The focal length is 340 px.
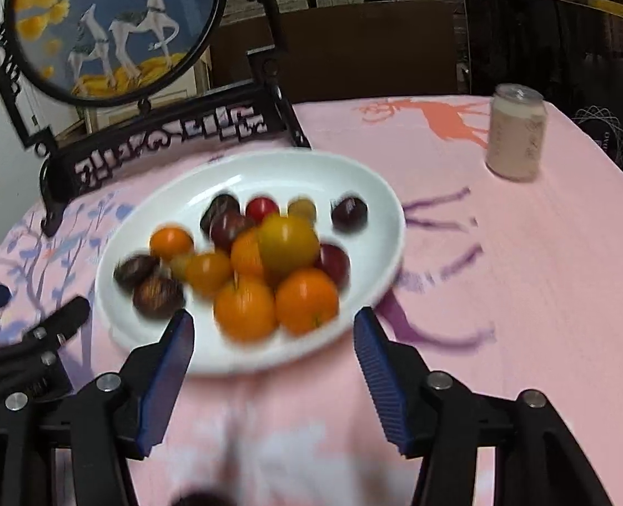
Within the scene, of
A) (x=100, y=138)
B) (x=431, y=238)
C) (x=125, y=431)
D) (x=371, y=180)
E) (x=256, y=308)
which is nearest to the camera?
(x=125, y=431)

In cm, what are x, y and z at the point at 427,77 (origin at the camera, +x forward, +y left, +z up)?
(93.9, -38.1, 54.5)

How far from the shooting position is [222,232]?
10.05 inches

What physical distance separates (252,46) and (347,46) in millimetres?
318

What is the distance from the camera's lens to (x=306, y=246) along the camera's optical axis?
0.643 ft

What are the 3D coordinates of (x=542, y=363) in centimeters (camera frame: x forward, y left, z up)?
(17.3, -14.8, -7.2)

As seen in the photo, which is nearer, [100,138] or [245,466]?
[245,466]

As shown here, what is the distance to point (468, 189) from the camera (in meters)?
0.31

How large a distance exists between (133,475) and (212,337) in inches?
4.40

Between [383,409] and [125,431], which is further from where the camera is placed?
[383,409]

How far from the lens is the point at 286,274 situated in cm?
20.3

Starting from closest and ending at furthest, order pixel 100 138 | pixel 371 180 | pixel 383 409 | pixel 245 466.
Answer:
pixel 383 409 → pixel 245 466 → pixel 371 180 → pixel 100 138

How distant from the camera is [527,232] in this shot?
0.26m

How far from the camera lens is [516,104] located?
0.27 m

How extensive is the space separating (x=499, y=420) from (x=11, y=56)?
1.888ft

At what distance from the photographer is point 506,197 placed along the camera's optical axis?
296mm

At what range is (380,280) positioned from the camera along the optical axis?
0.21 m

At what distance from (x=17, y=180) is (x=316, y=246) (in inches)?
54.32

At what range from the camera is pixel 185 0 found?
1.034ft

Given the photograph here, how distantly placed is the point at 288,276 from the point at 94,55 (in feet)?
1.26

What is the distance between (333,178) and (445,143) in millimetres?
173

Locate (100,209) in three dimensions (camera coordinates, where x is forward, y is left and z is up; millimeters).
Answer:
(388, 279, 55)

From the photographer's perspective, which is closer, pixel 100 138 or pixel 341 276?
pixel 341 276
